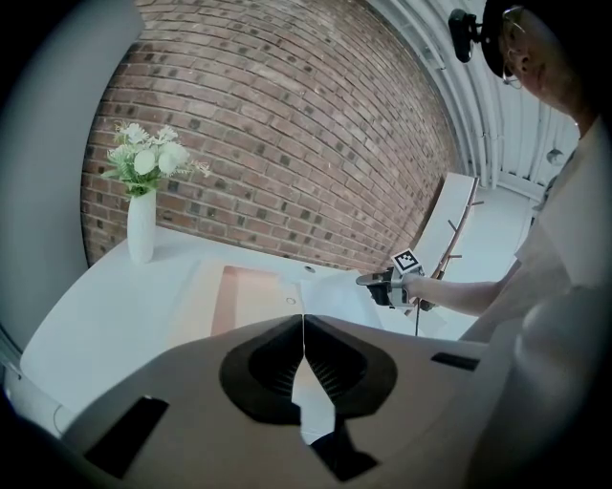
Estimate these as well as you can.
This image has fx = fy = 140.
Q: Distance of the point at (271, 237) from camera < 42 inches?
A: yep
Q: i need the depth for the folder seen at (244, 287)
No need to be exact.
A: 16 inches
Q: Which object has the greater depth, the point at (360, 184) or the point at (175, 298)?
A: the point at (360, 184)
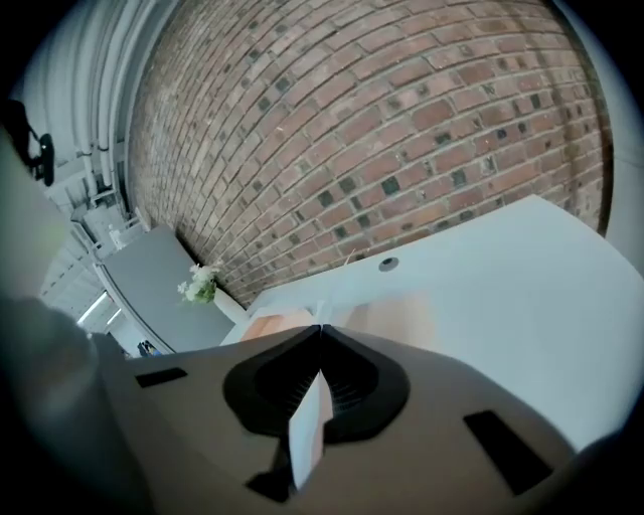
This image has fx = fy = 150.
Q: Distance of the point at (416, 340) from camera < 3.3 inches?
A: nope
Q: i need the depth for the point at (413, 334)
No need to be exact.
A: 8 inches
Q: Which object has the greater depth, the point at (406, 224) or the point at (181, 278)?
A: the point at (181, 278)
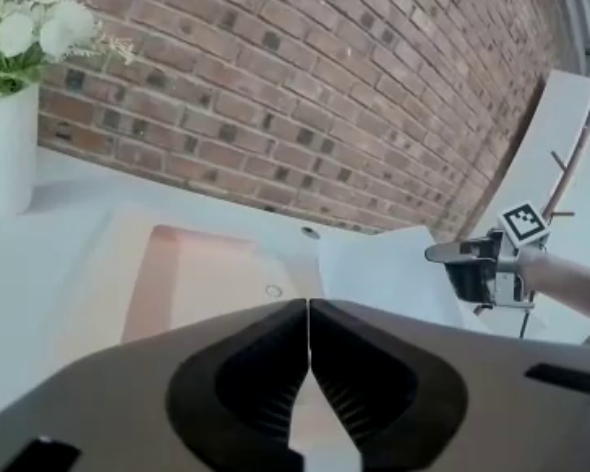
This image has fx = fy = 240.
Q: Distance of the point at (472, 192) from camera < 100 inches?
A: yep
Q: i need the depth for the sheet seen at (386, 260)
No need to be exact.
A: 16 inches
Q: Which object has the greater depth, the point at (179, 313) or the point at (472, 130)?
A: the point at (472, 130)
